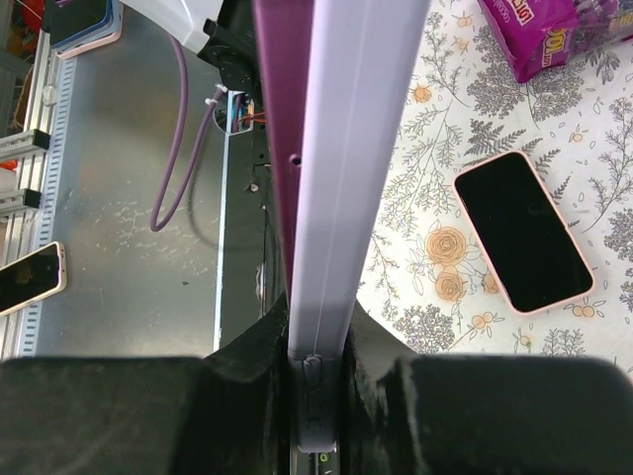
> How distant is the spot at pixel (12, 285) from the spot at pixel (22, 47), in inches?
Around 82.5 in.
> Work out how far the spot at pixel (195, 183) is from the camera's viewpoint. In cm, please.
Around 53.1 cm.
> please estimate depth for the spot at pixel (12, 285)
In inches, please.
Around 24.6 in.
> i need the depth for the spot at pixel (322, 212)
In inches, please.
Around 2.2 in.
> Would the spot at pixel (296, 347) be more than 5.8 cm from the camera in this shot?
Yes.
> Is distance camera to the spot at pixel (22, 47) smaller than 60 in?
No.
